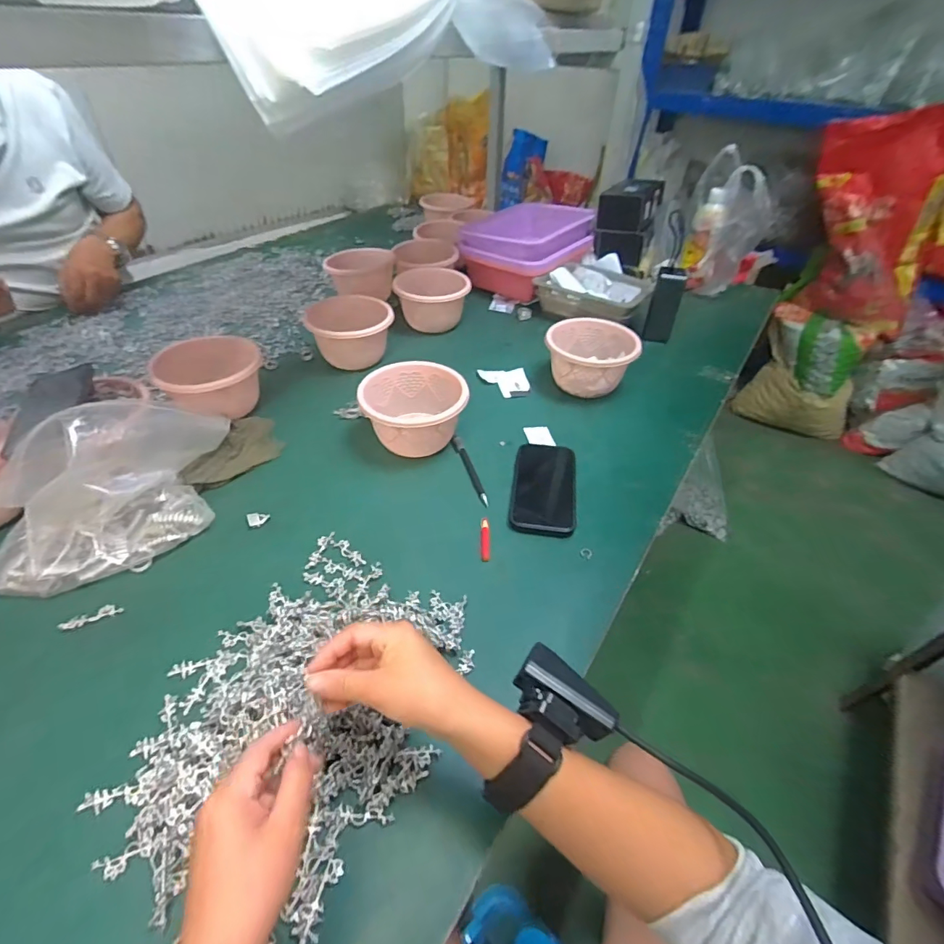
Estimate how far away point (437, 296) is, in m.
0.911
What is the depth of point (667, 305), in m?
0.895
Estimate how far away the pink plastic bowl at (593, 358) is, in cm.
80.5
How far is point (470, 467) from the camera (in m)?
0.658
